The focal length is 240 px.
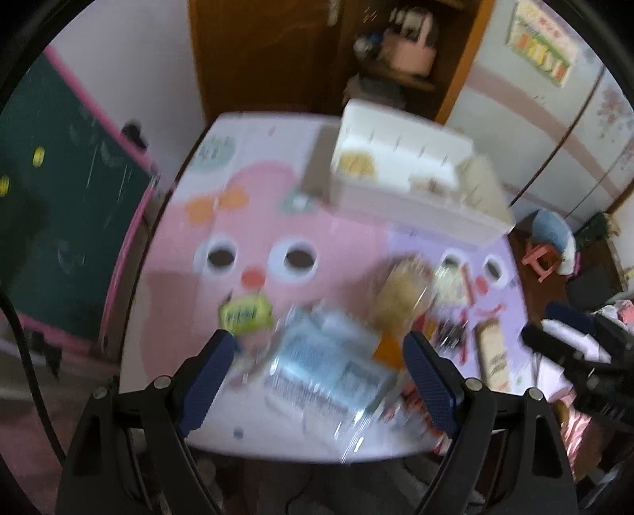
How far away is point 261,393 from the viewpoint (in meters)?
0.258

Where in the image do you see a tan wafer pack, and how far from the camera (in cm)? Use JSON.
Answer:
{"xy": [493, 357], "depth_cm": 27.9}

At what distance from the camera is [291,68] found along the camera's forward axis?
1077 millimetres

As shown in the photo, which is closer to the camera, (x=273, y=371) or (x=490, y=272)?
(x=273, y=371)

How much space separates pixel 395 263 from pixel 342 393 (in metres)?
0.202

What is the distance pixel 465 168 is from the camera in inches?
17.93

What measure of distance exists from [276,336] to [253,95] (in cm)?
156.2

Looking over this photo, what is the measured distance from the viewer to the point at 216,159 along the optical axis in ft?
1.397

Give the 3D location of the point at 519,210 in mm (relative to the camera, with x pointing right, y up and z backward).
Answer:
(1365, 394, -1172)

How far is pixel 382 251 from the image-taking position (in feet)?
1.177

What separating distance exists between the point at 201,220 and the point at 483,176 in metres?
0.546

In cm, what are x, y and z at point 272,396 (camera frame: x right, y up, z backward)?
(-5.1, -15.1, -25.8)

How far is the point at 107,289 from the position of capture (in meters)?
0.405

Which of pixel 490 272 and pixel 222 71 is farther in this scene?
pixel 222 71

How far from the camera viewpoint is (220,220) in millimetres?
361

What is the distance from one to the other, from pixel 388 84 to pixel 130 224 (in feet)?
4.598

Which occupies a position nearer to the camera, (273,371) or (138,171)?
(273,371)

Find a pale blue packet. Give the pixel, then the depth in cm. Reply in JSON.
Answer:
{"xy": [325, 361], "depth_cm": 25.7}

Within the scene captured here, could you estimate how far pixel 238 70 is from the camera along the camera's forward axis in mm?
1061
